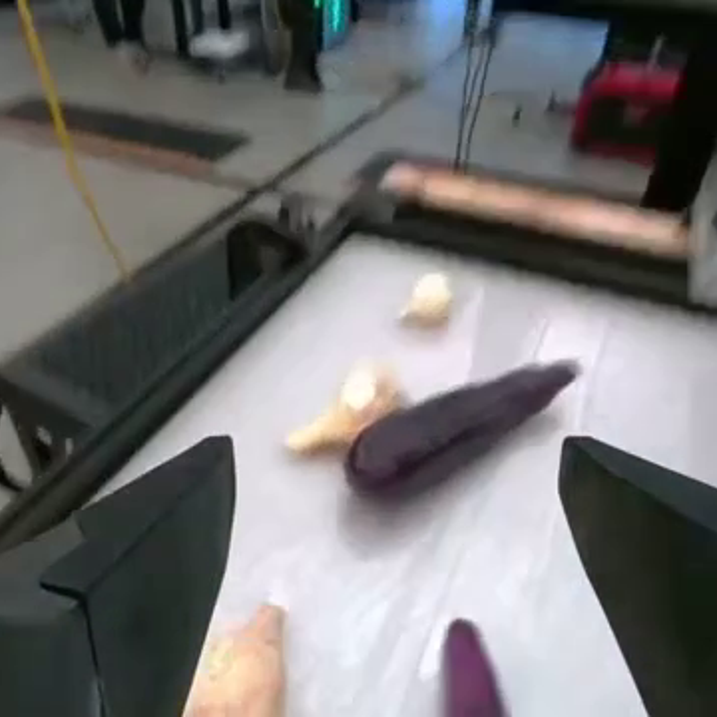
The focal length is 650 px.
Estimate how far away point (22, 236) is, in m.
2.382
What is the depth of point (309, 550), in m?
0.316
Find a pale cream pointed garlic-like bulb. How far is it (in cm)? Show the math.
Pixel: (369, 397)
Opposite edges: (311, 453), (391, 373)
Size in the image = sqrt((391 - 311)^2 + (453 - 373)^2) = 113 px
Real size: about 6.5 cm
Depth = focal length * real size / size in the image = 650 * 6.5 / 113 = 37.4 cm
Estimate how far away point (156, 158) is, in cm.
298.8
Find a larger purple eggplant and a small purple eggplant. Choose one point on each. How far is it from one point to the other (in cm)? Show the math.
Larger purple eggplant: at (431, 437), depth: about 32.8 cm
Small purple eggplant: at (471, 688), depth: about 24.6 cm
Offset across the image: about 8.8 cm
Depth offset = 32.8 - 24.6 = 8.2 cm
Total distance = sqrt(offset across the image^2 + depth offset^2) = sqrt(8.8^2 + 8.2^2) = 12.0 cm
